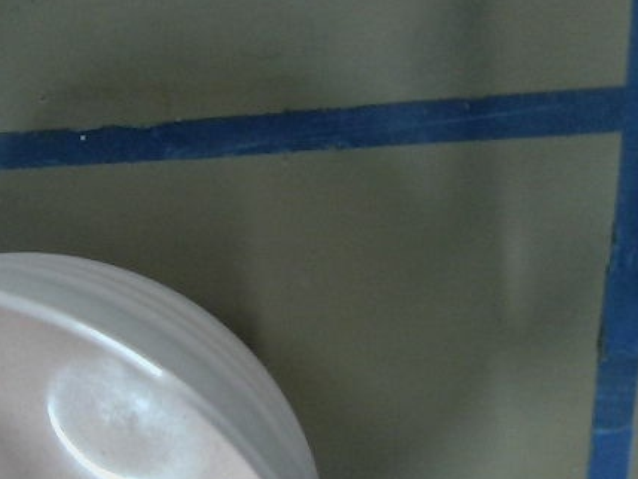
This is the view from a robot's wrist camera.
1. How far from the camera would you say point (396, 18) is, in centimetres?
15.8 centimetres
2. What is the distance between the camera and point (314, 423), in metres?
0.197 metres
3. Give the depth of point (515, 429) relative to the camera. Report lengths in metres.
0.188 metres
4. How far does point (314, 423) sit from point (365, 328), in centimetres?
3.5 centimetres
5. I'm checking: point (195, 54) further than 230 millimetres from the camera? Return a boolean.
false
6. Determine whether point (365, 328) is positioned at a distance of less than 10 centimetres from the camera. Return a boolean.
false
